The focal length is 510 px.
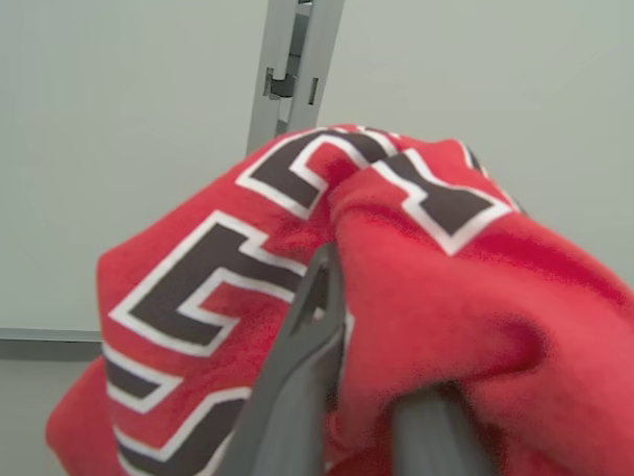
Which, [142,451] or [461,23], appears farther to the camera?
[461,23]

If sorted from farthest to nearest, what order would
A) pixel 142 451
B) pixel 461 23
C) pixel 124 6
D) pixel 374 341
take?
pixel 461 23
pixel 124 6
pixel 142 451
pixel 374 341

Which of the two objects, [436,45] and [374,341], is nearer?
[374,341]

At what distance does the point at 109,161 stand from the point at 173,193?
8.5 cm

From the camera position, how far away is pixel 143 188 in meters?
0.671

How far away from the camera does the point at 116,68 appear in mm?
591

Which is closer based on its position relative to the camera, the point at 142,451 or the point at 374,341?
the point at 374,341

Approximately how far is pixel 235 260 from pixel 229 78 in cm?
56.1

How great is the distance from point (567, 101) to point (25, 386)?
0.890 meters

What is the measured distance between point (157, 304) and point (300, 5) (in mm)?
578

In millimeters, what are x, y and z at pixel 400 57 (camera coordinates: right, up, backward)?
(107, 233, -650)

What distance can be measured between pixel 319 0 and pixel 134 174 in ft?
1.032

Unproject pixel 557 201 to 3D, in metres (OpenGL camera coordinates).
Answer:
(0.391, 0.059, -0.817)

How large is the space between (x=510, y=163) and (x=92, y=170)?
58.4 cm

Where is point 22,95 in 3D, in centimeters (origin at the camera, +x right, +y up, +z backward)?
(-33.5, 16.2, -58.6)

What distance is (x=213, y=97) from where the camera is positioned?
630 millimetres

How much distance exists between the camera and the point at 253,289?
0.349 ft

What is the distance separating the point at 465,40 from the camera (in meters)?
0.653

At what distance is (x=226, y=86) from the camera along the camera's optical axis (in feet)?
2.052

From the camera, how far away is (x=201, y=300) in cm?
10.5

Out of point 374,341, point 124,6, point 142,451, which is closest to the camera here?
point 374,341

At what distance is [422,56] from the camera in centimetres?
65.4

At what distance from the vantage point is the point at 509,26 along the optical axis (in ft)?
2.142
